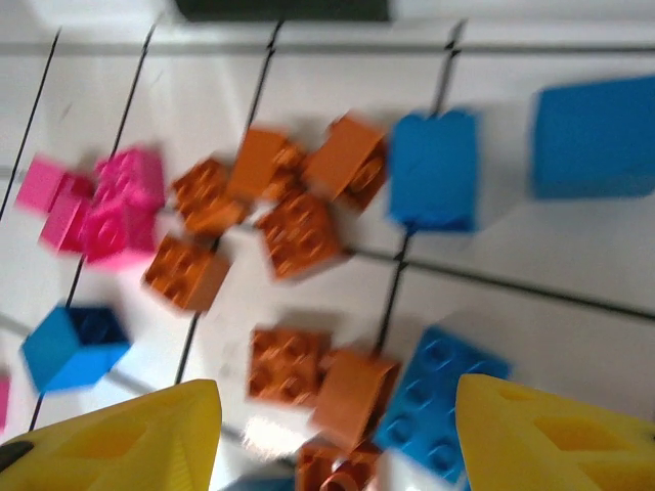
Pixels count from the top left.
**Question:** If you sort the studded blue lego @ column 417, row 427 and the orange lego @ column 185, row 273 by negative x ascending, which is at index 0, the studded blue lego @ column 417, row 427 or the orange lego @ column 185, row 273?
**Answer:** the studded blue lego

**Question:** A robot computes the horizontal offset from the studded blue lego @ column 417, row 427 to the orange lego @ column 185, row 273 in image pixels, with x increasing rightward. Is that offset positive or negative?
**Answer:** negative

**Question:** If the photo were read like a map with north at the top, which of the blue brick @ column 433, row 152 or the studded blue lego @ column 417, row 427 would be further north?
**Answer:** the blue brick

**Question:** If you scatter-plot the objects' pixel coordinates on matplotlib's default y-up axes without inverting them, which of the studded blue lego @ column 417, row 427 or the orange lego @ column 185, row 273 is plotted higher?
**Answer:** the studded blue lego

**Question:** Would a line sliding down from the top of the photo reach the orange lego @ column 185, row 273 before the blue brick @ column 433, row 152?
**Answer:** no

